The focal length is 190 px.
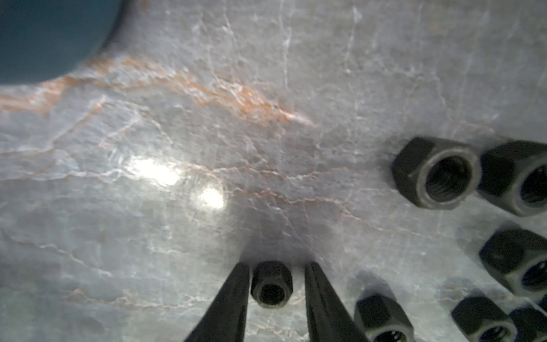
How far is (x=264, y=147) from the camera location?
77 millimetres

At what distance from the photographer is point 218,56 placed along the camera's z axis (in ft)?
0.221

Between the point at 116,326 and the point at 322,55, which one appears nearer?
the point at 322,55

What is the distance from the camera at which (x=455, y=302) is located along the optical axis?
0.101 meters

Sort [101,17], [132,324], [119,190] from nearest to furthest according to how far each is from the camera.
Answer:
1. [101,17]
2. [119,190]
3. [132,324]

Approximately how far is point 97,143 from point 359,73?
105 millimetres

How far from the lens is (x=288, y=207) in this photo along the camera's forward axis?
8.5cm

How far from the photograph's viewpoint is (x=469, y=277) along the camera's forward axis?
3.79 inches

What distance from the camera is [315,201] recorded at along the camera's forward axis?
84mm

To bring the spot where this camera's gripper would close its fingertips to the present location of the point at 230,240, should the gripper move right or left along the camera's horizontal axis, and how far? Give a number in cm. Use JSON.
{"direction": "left", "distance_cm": 2.1}

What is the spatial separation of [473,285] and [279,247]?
0.334ft

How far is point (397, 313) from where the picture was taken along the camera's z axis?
9.3 cm

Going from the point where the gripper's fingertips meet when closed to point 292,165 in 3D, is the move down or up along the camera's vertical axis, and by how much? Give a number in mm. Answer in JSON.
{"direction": "up", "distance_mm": 51}

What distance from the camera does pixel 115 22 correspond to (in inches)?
2.54

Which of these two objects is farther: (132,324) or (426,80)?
(132,324)

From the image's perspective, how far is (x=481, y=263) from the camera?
3.69 inches

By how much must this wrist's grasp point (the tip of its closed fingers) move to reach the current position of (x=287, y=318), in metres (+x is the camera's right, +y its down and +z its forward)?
(0.007, 0.026, 0.009)

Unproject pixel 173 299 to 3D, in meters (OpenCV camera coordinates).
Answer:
(-0.053, 0.065, 0.101)

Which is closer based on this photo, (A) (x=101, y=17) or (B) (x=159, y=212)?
(A) (x=101, y=17)

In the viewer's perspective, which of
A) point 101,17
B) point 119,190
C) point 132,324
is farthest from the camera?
point 132,324

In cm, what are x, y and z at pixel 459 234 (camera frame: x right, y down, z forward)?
(8.6, 2.9, 8.9)

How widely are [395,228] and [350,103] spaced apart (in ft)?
0.190

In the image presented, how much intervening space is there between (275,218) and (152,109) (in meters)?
0.065

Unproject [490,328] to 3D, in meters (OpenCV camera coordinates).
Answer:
(0.107, 0.075, 0.095)

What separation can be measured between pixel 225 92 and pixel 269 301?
0.290 ft

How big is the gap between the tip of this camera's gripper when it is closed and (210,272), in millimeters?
32

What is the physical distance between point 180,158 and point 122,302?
3.35 inches
